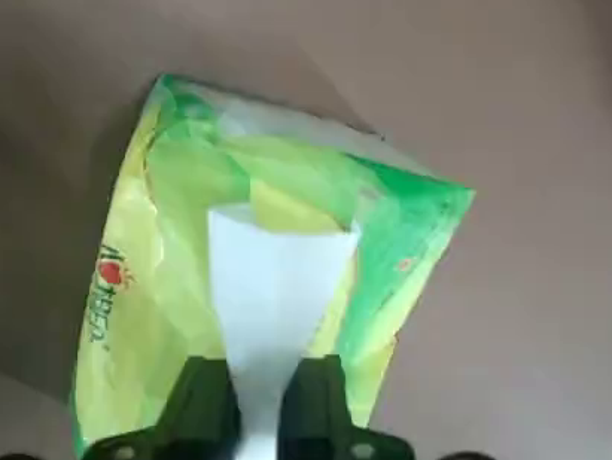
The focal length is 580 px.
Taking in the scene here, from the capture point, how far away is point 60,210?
0.190 meters

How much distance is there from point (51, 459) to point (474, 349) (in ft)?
0.685

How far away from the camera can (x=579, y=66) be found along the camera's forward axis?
0.264m

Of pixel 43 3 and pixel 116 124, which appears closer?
pixel 43 3

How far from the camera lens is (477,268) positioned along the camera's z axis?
0.943ft

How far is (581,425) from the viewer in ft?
1.282

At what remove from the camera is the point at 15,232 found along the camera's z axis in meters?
0.186

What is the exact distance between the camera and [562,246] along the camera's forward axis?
0.309m

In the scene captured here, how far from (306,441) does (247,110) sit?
9.7 centimetres

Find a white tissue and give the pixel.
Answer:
(276,291)

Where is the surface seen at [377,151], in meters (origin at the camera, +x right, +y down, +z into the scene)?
(0.024, -0.027, 0.192)

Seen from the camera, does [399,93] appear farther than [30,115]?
Yes

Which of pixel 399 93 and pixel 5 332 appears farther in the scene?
pixel 399 93

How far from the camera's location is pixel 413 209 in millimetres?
176

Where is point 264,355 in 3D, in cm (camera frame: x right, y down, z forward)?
(-1.0, 3.0, 14.0)

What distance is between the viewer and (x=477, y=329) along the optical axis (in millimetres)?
305

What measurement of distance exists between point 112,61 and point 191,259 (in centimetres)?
7.0

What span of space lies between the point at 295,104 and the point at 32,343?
0.127m
